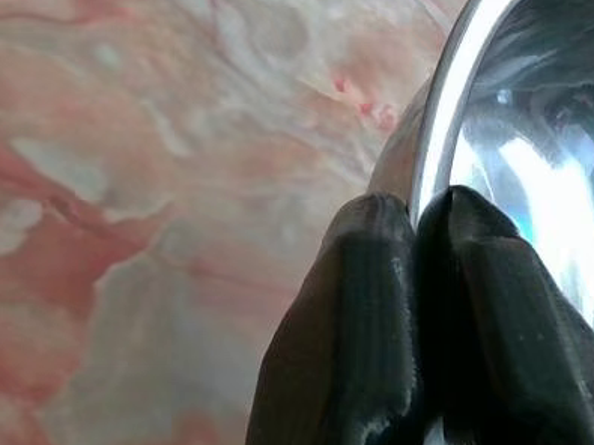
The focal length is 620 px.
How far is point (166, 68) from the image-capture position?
286 millimetres

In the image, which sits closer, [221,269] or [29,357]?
[29,357]

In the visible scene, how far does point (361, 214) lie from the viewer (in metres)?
0.084

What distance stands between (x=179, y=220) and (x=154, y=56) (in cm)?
8.9

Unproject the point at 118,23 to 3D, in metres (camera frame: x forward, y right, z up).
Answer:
(0.280, -0.081, 0.091)

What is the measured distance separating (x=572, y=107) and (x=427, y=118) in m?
0.115

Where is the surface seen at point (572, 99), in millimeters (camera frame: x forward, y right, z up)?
(183, 88, 39)

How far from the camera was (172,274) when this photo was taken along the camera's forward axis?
0.228m

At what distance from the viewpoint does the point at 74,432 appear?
181 mm

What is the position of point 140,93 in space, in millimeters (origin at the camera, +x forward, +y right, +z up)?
(267, -67, 56)

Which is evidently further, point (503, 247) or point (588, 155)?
point (588, 155)

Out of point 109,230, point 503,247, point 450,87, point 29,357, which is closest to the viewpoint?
point 503,247

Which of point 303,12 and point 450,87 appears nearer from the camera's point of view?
point 450,87

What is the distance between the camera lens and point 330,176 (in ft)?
1.057

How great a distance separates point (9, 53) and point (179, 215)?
0.285 feet

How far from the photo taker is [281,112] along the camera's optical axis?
12.79 inches

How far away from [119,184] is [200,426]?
0.304 feet

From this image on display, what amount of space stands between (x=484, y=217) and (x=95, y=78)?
20.9 centimetres

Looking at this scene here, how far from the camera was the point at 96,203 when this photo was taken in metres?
0.224

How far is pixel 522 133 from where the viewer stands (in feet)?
0.600

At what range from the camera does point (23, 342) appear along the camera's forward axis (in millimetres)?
186

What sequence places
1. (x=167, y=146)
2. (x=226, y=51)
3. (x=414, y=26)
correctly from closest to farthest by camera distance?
(x=167, y=146), (x=226, y=51), (x=414, y=26)

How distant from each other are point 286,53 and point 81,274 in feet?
0.659
